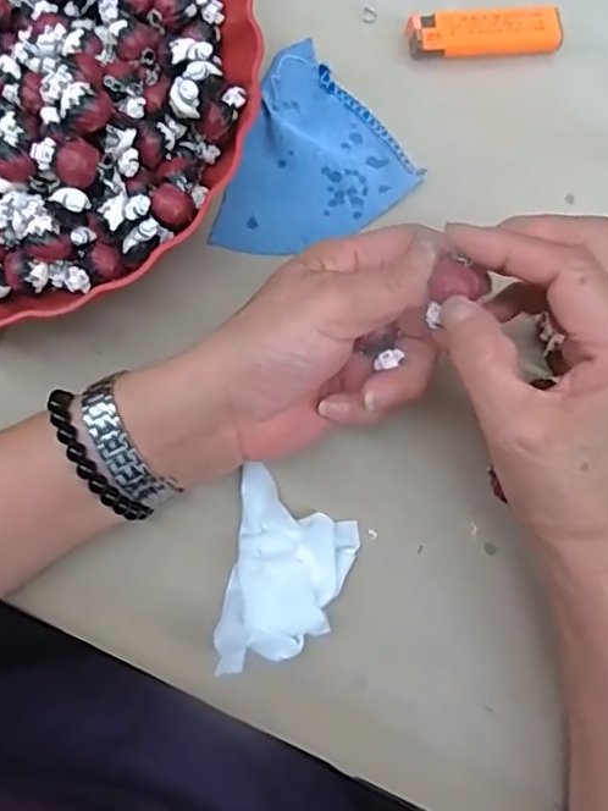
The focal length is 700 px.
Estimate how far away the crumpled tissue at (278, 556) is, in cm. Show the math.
Edge pixels: (258, 463), (220, 676)
Physical size ≈ 9.7 cm
Size in the image = √((258 - 220)² + (676 - 463)²) = 216 px
Distance from the camera = focal length · physical size / size in the image = 700 · 9.7 / 216 = 31.4 cm
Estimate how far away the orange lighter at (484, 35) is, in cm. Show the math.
Edge pixels: (407, 37), (562, 29)
Physical size ≈ 8.4 cm
Size in the image = √((562 - 407)² + (37 - 29)²) = 155 px
Distance from the camera = focal length · physical size / size in the image = 700 · 8.4 / 155 = 37.9 cm
